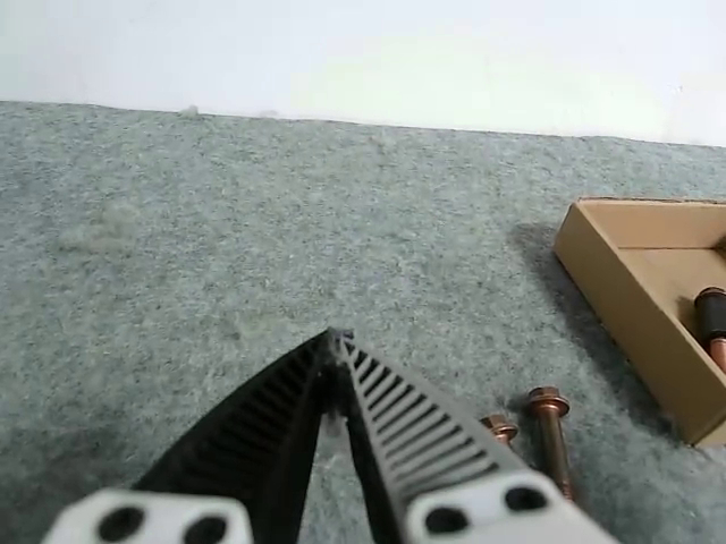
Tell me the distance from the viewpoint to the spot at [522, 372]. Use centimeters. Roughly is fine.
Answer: 27
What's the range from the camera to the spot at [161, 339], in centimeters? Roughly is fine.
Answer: 25
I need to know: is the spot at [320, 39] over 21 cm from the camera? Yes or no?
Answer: Yes.
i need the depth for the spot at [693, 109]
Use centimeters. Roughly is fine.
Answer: 52
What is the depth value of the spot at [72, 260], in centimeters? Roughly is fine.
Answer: 28
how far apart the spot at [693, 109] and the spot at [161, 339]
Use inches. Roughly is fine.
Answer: 22
